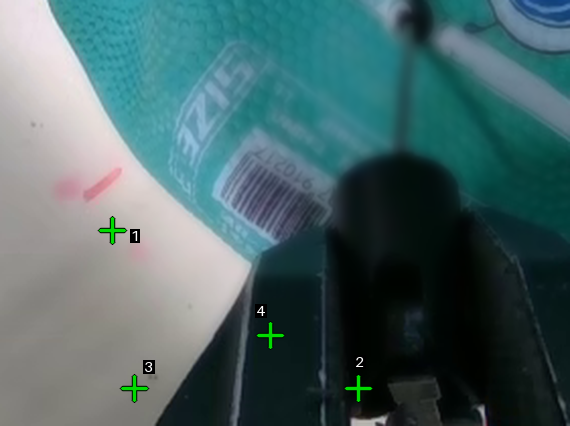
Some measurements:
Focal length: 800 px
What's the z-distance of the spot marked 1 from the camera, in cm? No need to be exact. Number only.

23

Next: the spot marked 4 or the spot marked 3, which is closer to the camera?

spot marked 4

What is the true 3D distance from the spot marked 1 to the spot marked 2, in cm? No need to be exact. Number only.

15

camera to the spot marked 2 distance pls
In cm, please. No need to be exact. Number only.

9

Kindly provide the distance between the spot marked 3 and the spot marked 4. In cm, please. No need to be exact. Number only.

16

